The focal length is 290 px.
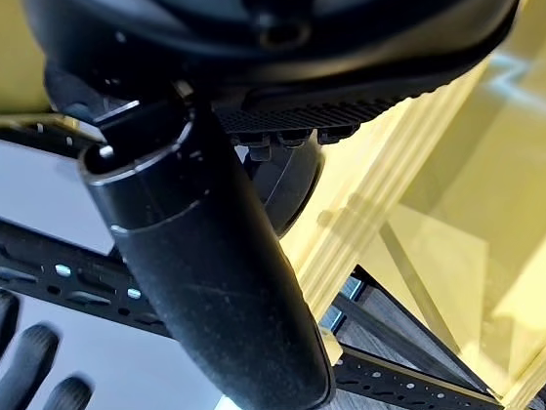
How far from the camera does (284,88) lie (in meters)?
0.06

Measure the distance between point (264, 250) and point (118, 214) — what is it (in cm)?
3.4

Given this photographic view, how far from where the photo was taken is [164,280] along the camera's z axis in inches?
2.61

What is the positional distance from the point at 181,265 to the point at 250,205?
0.069ft

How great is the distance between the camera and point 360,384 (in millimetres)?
364

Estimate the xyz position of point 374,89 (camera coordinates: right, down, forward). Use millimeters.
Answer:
(22, -25, 65)

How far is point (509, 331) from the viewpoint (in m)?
0.47

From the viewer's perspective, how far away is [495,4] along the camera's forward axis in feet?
0.17

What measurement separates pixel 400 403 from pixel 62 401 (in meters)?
0.40

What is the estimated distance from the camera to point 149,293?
0.07 m

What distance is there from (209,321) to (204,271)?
1.5cm

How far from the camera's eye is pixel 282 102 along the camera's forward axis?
0.219 ft

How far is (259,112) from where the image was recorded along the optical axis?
7.2 cm

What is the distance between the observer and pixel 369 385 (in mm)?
370

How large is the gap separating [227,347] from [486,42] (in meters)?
0.09

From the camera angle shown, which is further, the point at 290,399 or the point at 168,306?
the point at 290,399

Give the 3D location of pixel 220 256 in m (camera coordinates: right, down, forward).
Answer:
(-0.012, 0.012, 0.067)

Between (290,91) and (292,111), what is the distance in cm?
1.1

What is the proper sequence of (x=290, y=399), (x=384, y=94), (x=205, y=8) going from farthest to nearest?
(x=290, y=399), (x=384, y=94), (x=205, y=8)

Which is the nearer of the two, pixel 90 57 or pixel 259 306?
pixel 90 57

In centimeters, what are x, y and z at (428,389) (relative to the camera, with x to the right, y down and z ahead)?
(20.5, 24.4, 40.3)

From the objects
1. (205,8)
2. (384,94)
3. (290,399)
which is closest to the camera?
(205,8)
